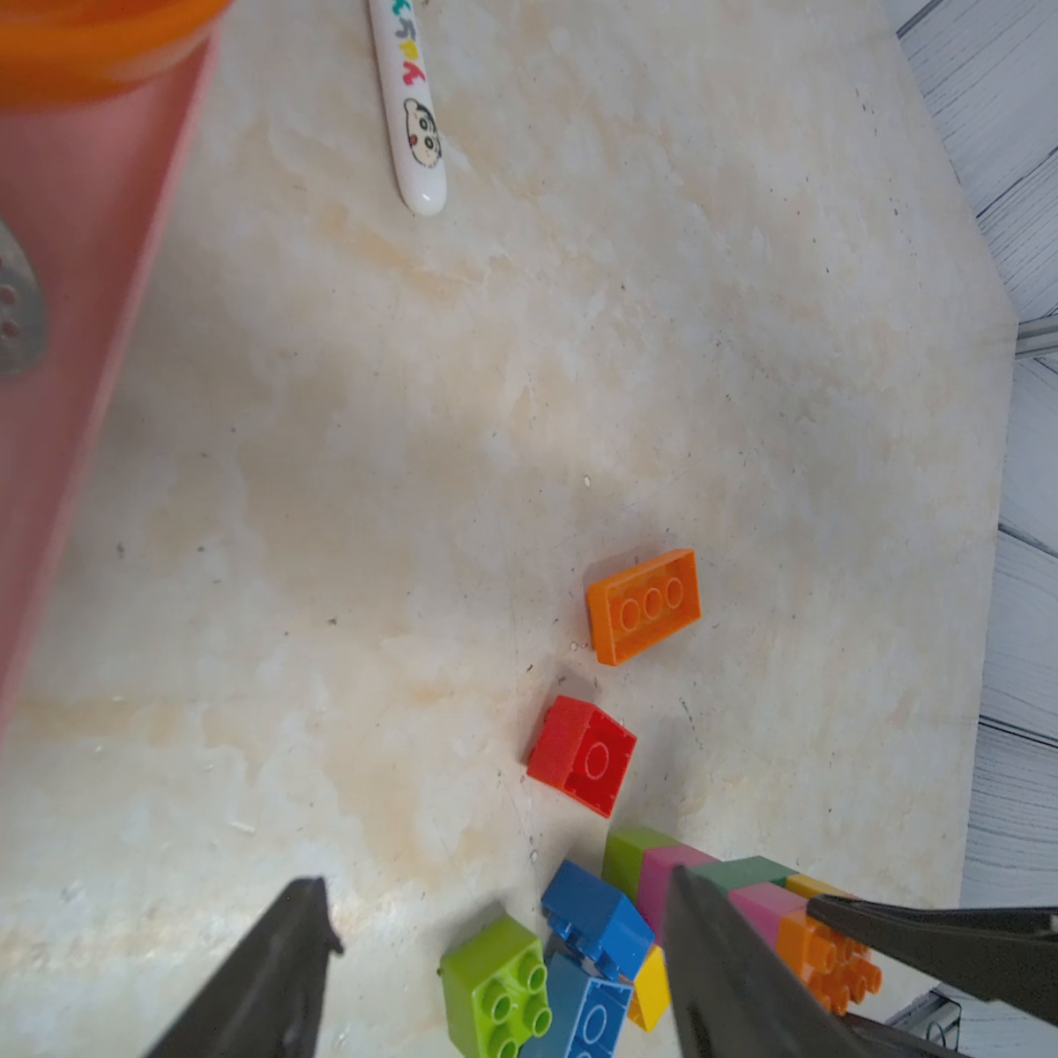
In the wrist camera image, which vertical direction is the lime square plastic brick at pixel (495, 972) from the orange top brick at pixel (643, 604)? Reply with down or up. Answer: down
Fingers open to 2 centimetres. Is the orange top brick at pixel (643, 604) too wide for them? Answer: yes
